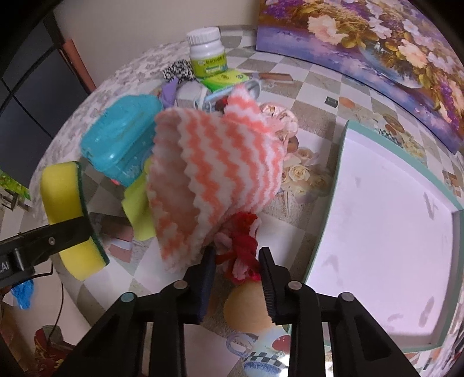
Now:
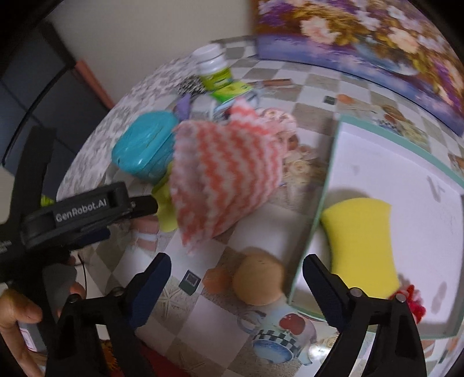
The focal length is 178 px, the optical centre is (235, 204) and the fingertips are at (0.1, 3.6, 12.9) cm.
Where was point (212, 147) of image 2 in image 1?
[204, 142]
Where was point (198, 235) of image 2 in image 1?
[182, 250]
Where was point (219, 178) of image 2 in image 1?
[210, 182]
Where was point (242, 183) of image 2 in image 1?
[238, 190]
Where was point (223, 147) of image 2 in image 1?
[218, 144]
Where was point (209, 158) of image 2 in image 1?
[200, 156]
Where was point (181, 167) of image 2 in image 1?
[162, 165]
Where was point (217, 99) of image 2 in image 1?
[208, 88]
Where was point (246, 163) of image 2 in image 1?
[245, 166]
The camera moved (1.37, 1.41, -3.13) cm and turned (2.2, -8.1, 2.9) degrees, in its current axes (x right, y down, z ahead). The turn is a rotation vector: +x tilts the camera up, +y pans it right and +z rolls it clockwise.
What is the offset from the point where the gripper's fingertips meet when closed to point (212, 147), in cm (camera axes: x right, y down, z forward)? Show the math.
Same point in image 1: (204, 142)
Lens distortion: small
Without the rotation = (204, 142) rotated by (-2.2, 8.1, -2.9) degrees = (227, 151)
Disparity in x = 227 − 212 = 15 px
Pixels from centre = 227 − 235 = -8 px
Depth = (focal length × move right − pixels from centre × move ahead) / disparity = (178 × 1.37 − (-8) × (-3.13)) / 15 = (243.86 − 25.04) / 15 = 218.82 / 15 = 14.6 cm
Right of the camera ≈ -1.9 cm
Down from the camera ≈ -4.9 cm
From the fingertips = (right, down, depth) − fingertips = (-1.9, -4.9, 14.6) − (0.1, 3.6, 12.9) = (-2.0, -8.5, 1.7) cm
Between the fingers? no
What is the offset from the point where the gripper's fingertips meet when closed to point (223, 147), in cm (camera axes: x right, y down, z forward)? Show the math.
Same point in image 1: (218, 144)
Lens distortion: small
Without the rotation = (218, 144) rotated by (-2.2, 8.1, -2.9) degrees = (240, 152)
Disparity in x = 240 − 223 = 17 px
Pixels from centre = 240 − 235 = 5 px
Depth = (focal length × move right − pixels from centre × move ahead) / disparity = (178 × 1.37 − 5 × (-3.13)) / 17 = (243.86 − (-15.65)) / 17 = 259.51 / 17 = 15.3 cm
Right of the camera ≈ -1.0 cm
Down from the camera ≈ -5.1 cm
From the fingertips = (right, down, depth) − fingertips = (-1.0, -5.1, 15.3) − (0.1, 3.6, 12.9) = (-1.1, -8.7, 2.4) cm
Between the fingers? no
